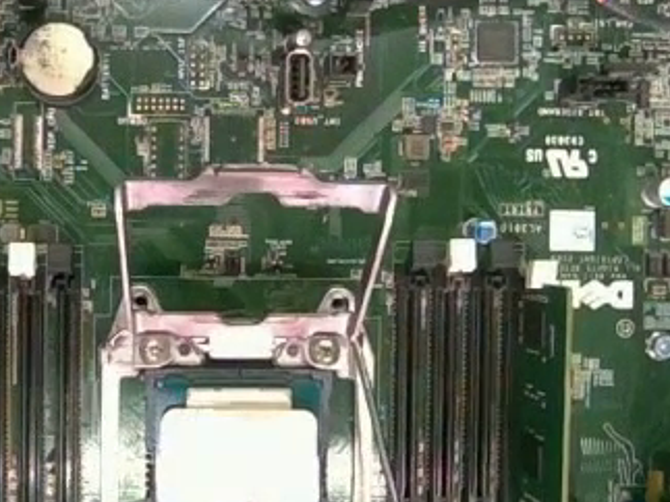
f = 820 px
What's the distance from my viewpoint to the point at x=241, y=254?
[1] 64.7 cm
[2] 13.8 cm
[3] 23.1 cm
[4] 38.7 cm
3
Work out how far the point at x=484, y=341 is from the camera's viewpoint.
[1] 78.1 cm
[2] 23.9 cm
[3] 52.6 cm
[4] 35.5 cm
2
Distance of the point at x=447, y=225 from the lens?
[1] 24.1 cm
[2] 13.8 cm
1
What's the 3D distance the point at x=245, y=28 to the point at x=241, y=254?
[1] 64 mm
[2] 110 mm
1
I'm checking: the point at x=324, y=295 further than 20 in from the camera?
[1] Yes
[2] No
2
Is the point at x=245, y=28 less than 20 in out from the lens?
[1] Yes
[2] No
1
